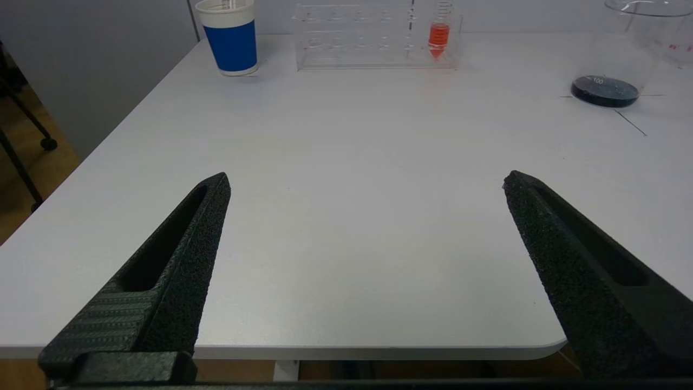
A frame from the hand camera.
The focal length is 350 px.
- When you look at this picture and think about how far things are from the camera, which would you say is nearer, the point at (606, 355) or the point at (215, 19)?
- The point at (606, 355)
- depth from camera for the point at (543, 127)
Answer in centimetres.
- Around 38.1 cm
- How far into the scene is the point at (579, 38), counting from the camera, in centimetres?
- Around 60.8 cm
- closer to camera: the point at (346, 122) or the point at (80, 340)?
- The point at (80, 340)
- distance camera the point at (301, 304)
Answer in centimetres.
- Around 22.7 cm
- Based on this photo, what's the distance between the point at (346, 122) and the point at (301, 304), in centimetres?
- Around 23.4 cm
